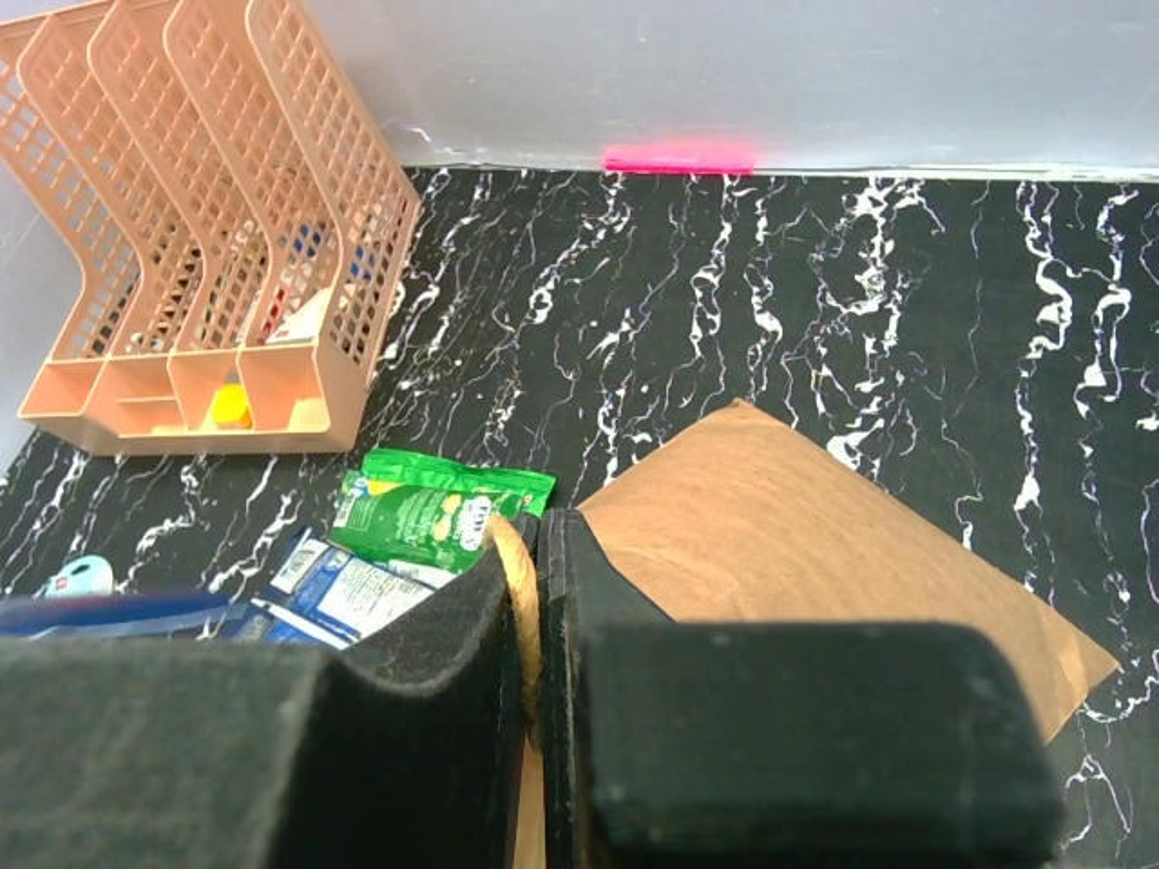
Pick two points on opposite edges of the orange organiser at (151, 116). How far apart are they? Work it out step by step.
Real span ≈ 36.0 cm
Edge pixels: (55, 227), (413, 227)
Span in the image = 413 − 55 = 358 px
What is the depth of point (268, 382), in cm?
66.0
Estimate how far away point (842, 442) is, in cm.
55.0
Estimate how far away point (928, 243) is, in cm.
61.3
